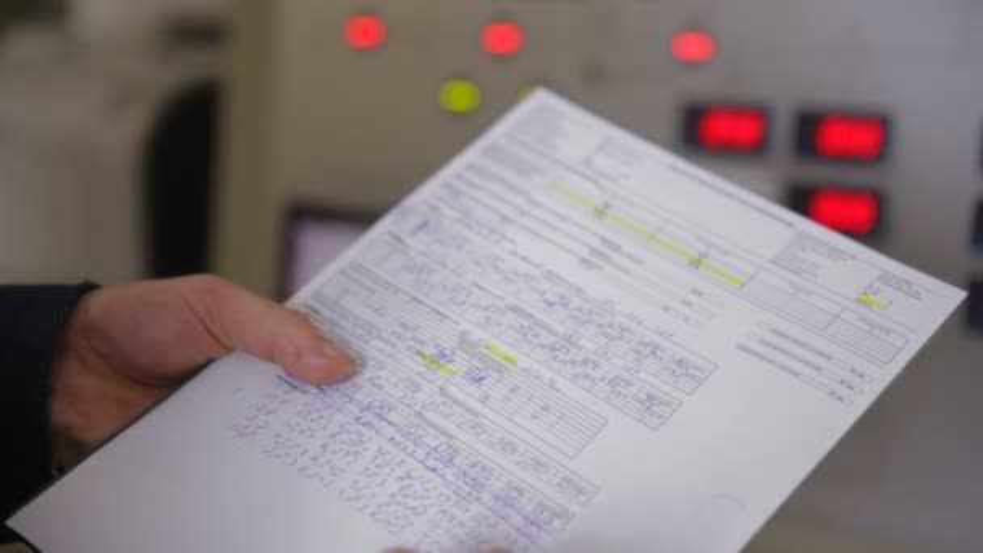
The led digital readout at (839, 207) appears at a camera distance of 1.61 meters.
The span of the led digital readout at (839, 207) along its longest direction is 0.09 meters.
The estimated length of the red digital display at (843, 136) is 0.09 meters.
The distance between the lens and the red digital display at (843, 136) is 1.61 meters.
